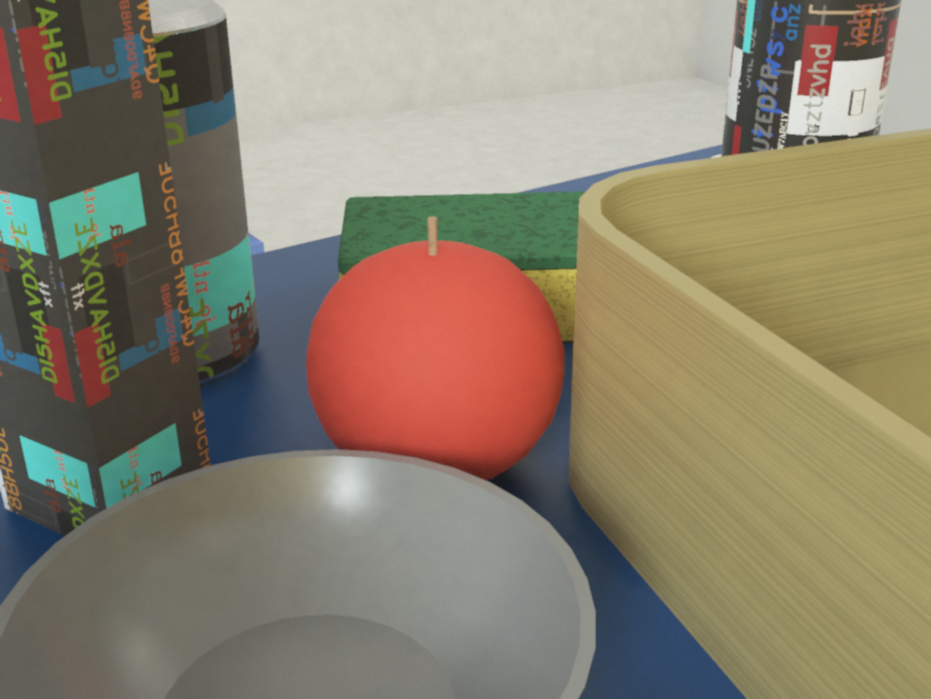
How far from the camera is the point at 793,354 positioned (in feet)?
0.684

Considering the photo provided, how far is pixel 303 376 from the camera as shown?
376mm

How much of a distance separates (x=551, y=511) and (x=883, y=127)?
3.539m

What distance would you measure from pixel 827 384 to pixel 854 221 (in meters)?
0.167

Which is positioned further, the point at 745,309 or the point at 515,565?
the point at 745,309

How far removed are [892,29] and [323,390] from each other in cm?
22.3

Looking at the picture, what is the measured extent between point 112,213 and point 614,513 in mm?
147

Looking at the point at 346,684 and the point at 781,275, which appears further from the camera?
the point at 781,275

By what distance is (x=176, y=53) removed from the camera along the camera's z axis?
31.9cm

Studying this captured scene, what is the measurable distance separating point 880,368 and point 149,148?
9.82 inches

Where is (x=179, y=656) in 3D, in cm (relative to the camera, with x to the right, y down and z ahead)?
(-6.4, 6.9, 24.5)

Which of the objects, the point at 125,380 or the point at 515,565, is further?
the point at 125,380

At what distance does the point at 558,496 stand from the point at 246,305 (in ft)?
0.433

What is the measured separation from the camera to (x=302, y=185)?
10.428 feet

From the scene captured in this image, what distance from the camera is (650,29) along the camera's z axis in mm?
4204

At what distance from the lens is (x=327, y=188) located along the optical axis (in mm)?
3153

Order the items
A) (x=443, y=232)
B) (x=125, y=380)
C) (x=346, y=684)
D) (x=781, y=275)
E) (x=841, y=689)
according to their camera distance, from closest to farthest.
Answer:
(x=841, y=689) < (x=346, y=684) < (x=125, y=380) < (x=781, y=275) < (x=443, y=232)

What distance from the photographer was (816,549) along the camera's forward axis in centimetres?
20.7

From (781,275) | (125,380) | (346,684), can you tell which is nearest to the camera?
(346,684)

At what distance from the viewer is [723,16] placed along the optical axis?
4.143 metres

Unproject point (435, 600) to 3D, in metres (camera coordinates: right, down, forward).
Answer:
(-0.007, 0.059, 0.256)

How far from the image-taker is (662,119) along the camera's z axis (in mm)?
3799

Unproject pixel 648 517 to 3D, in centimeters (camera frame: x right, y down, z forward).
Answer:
(4.5, 4.1, 26.9)
